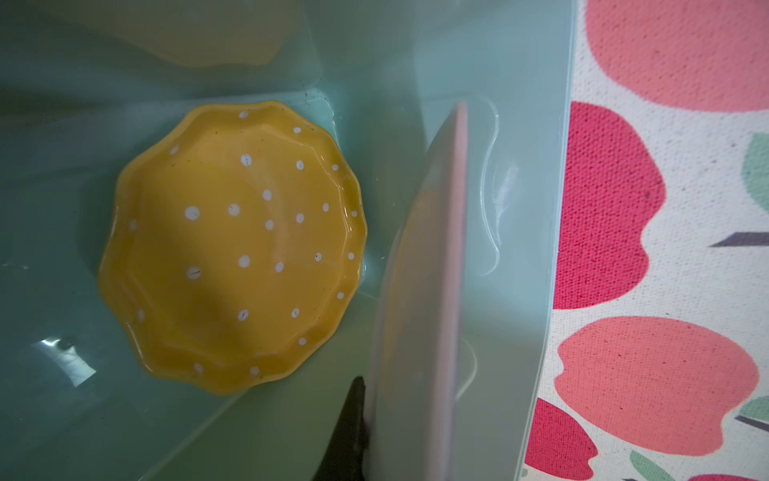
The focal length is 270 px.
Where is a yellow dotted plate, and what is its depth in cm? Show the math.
Pixel: (230, 267)
Opposite edges: (113, 220), (360, 271)
Size in the image = sqrt((360 - 113)**2 + (271 - 220)**2) = 252 px
True size ~ 18.6 cm
Distance = focal length * true size / size in the image = 270 * 18.6 / 252 = 19.9 cm
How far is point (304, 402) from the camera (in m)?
0.203
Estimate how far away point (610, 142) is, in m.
0.180
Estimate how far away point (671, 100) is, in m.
0.156
